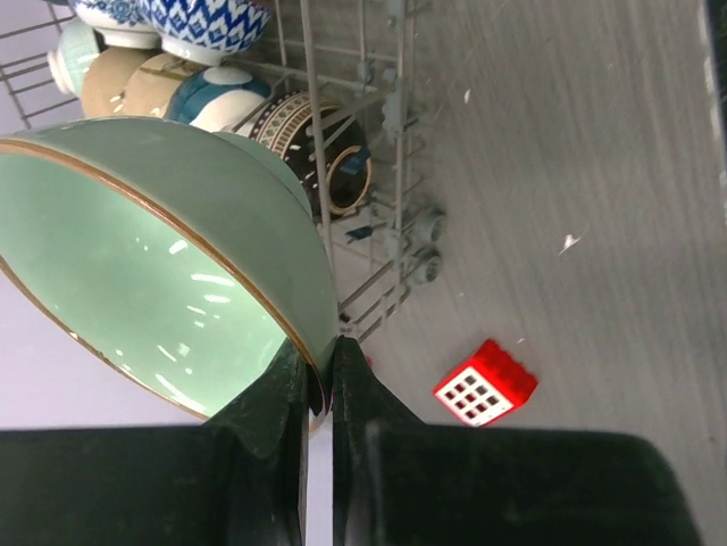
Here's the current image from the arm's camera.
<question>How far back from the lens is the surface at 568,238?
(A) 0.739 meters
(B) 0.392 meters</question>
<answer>(B)</answer>
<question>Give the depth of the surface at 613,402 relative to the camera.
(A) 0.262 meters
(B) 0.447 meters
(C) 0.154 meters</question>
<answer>(B)</answer>
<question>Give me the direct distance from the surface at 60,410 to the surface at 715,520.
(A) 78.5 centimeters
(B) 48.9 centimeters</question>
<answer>(A)</answer>
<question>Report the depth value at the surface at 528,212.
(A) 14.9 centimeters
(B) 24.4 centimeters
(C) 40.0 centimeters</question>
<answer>(C)</answer>
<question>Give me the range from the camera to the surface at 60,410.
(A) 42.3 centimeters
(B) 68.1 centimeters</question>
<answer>(B)</answer>
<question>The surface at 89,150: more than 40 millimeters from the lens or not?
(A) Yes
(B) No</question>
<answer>(A)</answer>
